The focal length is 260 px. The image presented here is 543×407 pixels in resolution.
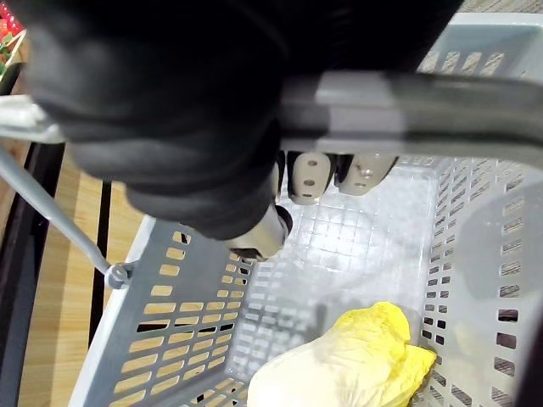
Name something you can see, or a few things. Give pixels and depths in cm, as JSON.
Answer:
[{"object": "basket handle", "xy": [441, 114], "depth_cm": 5.1}]

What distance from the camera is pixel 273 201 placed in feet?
0.272

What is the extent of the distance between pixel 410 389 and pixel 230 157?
0.241 meters

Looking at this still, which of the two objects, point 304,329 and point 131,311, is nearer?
point 131,311

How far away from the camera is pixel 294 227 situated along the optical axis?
1.129 feet

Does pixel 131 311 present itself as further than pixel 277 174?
Yes

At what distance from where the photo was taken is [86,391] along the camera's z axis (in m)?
0.160

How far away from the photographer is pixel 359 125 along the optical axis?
54mm

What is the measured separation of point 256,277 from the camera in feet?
1.113

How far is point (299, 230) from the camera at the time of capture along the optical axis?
34.2cm

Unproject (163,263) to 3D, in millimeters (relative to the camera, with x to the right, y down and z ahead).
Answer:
(-81, 40, 205)

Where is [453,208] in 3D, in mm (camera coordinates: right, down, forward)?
(181, -5, 246)

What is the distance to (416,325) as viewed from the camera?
0.267m

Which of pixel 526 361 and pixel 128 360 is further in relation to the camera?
pixel 128 360

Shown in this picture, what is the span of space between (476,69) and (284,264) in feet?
0.857

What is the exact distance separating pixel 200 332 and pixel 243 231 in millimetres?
231

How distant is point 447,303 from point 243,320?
0.222m

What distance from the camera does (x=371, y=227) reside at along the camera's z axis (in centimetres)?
31.5
